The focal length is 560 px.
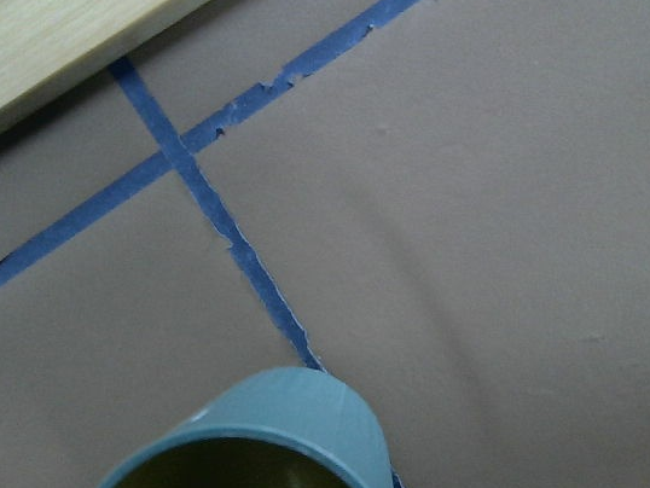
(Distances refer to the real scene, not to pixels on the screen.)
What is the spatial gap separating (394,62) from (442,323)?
0.113m

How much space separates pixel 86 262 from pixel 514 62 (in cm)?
20.4

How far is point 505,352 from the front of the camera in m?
0.235

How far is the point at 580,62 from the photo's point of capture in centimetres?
22.9

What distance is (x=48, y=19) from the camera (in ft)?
0.765

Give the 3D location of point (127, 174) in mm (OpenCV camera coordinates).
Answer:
(-86, -30, 248)

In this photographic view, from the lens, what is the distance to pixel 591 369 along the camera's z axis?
9.14 inches

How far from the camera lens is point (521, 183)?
0.764 ft

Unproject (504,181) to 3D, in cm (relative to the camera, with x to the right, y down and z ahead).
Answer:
(7.6, -2.6, 23.4)

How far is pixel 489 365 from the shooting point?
0.236 m

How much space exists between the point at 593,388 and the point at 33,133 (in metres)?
0.267

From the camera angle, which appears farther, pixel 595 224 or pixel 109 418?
pixel 109 418

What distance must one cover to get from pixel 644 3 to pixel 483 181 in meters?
0.099

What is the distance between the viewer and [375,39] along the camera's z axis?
23.7cm

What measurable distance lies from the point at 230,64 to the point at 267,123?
30mm

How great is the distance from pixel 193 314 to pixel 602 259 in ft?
0.579

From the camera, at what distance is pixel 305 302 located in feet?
0.796

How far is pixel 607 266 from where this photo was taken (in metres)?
0.231

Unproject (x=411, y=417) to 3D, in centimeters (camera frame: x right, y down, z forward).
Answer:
(3.7, 7.5, 23.9)
